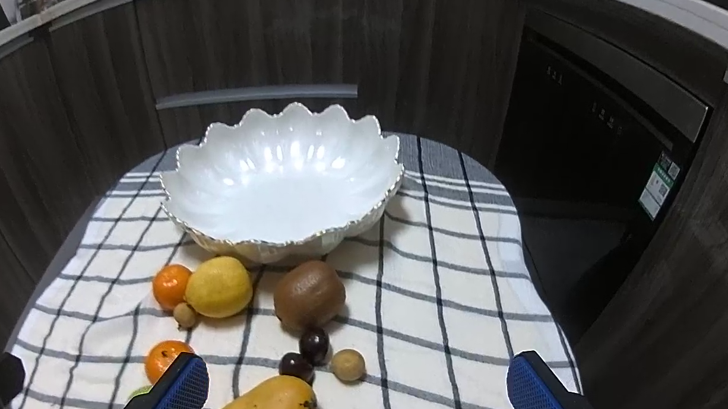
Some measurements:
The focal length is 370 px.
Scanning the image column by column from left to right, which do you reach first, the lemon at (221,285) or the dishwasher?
the lemon
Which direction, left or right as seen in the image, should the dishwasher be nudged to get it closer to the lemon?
left
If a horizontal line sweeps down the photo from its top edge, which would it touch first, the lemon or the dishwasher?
the dishwasher
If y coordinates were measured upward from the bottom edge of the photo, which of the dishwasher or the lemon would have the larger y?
the dishwasher
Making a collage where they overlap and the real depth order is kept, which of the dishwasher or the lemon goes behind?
the dishwasher
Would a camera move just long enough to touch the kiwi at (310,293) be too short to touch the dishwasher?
yes
